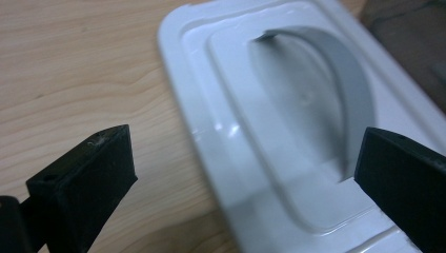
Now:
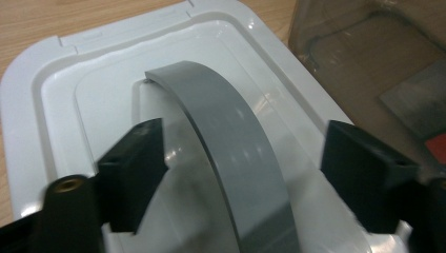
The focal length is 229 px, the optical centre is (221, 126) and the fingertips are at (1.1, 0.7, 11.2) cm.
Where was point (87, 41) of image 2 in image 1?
[210, 9]
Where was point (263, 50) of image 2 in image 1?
[341, 24]
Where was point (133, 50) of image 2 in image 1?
[241, 18]
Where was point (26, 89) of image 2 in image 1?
[175, 38]
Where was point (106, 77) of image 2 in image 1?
[226, 35]
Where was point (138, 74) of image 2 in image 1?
[248, 35]
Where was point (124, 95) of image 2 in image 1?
[241, 48]
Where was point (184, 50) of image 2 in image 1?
[280, 21]
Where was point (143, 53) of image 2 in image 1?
[249, 21]
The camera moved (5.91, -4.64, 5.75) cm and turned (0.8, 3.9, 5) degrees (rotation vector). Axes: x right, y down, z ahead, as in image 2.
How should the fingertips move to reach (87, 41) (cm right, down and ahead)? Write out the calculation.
Match in image 1: (210, 9)
Lens distortion: small
Corrected for the turn = (210, 9) rotated by (-0.8, -3.9, -5) degrees = (184, 14)
Shift in x = 184 - 87 = 97 px
Pixels from centre = 184 - 221 = -37 px
Depth = (focal length · move right - pixels from centre · move ahead) / shift = (229 · 5.91 - (-37) · 5.75) / 97 = (1353.39 - (-212.75)) / 97 = 1566.14 / 97 = 16.1 cm
Right of the camera = (x - centre x) · depth / focal length = (87 - 221) · 16.1 / 229 = -9.4 cm
Down from the camera = (y - centre y) · depth / focal length = (41 - 126) · 16.1 / 229 = -6.0 cm
Offset = (right, down, depth) - fingertips = (-9.4, -6.0, 16.1) - (1.1, 0.7, 11.2) = (-10.5, -6.7, 4.9) cm
Is that point where the fingertips would close? no
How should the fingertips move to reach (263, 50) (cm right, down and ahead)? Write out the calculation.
Match in image 1: (341, 24)
Lens distortion: small
Corrected for the turn = (341, 24) rotated by (-0.8, -3.9, -5) degrees = (312, 22)
Shift in x = 312 - 263 = 49 px
Pixels from centre = 312 - 221 = 91 px
Depth = (focal length · move right - pixels from centre · move ahead) / shift = (229 · 5.91 - 91 · 5.75) / 49 = (1353.39 - 523.25) / 49 = 830.14 / 49 = 16.9 cm
Right of the camera = (x - centre x) · depth / focal length = (263 - 221) · 16.9 / 229 = 3.1 cm
Down from the camera = (y - centre y) · depth / focal length = (50 - 126) · 16.9 / 229 = -5.6 cm
Offset = (right, down, depth) - fingertips = (3.1, -5.6, 16.9) - (1.1, 0.7, 11.2) = (2.0, -6.3, 5.7) cm
Is that point where the fingertips would close? no
